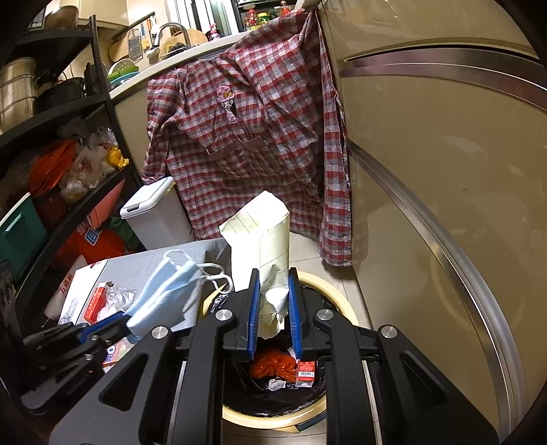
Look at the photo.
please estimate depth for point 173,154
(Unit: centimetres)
77.2 centimetres
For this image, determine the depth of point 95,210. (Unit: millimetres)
564 millimetres
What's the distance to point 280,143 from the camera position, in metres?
0.516 metres
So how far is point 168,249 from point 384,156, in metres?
0.487 metres
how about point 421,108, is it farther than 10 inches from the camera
Nope
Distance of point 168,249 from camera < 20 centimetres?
Nope
